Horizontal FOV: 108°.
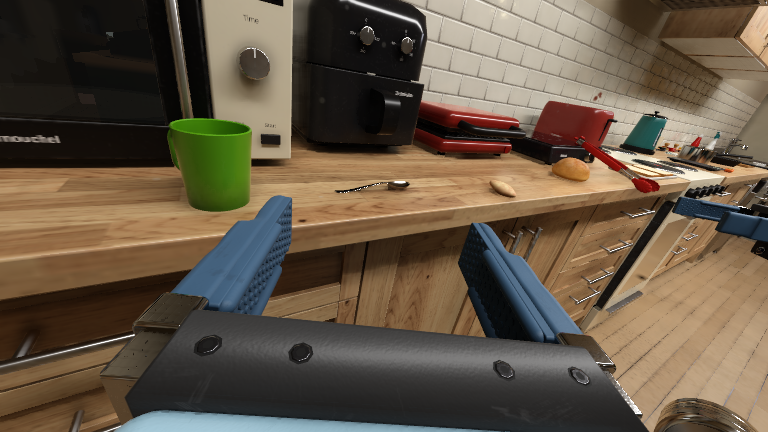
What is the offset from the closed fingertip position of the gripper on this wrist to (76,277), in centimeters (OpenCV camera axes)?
(-26.8, 4.5, 9.2)

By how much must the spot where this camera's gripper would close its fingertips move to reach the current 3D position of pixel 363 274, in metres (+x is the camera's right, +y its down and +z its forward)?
(-0.034, 0.092, 0.330)

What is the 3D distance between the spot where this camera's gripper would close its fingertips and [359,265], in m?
0.325

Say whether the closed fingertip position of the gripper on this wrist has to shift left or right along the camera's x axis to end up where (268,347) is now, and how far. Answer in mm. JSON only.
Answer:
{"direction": "left", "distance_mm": 21}

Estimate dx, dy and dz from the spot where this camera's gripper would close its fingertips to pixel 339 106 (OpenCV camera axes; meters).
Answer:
(-0.089, -0.231, 0.415)

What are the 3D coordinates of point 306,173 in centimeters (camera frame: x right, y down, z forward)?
(-13.4, -7.4, 48.5)

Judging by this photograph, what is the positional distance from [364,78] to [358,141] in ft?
0.419

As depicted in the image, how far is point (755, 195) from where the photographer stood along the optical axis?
2288 millimetres

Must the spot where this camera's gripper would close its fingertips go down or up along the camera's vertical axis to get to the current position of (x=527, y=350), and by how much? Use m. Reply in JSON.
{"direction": "down", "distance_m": 0.023}

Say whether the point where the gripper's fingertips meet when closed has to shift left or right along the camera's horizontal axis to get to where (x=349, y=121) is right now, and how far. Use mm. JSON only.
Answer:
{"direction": "left", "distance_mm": 71}

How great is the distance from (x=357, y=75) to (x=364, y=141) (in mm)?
135

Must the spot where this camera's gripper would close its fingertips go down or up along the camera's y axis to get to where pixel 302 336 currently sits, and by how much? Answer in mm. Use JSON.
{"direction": "down", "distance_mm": 17}

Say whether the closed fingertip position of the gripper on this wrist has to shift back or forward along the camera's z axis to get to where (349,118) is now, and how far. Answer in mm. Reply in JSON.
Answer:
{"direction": "forward", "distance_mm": 437}

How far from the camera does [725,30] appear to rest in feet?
4.575

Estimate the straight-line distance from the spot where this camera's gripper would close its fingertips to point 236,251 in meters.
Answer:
0.075

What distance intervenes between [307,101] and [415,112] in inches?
9.78

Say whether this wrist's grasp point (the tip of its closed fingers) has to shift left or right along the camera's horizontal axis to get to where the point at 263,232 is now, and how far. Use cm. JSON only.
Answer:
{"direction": "left", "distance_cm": 4.6}

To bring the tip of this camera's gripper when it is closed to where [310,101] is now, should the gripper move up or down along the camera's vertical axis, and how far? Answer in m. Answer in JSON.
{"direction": "up", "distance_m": 0.239}

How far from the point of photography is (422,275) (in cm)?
58.4

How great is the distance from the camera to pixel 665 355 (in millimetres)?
1500
